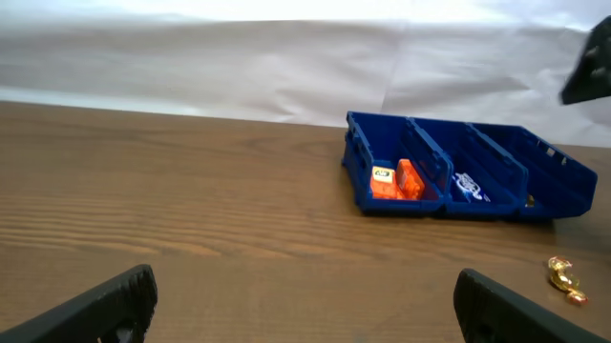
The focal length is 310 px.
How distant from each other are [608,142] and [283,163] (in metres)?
0.730

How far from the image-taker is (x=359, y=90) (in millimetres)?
575

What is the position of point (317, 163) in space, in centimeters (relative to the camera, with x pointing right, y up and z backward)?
(3.0, 1.4, -49.0)

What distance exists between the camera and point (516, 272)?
0.337 meters

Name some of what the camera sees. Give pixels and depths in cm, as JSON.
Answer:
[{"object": "white backdrop", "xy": [239, 58], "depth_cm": 53.7}]

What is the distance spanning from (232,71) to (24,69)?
0.359m

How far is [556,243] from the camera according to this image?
1.268 feet

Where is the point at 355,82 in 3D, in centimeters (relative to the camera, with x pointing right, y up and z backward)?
(10.4, 16.5, -56.5)

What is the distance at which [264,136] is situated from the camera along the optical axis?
0.545m

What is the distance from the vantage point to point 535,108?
24.18 inches

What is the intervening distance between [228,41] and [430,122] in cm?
35.7

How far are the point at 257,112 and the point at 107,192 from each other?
0.300 metres

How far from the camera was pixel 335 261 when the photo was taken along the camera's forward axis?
32.3 centimetres

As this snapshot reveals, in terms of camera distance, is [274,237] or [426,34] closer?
[274,237]

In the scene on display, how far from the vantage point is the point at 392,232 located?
1.214 ft

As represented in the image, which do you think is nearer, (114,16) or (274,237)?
(274,237)

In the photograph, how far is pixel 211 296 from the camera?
0.895ft

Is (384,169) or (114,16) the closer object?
(384,169)
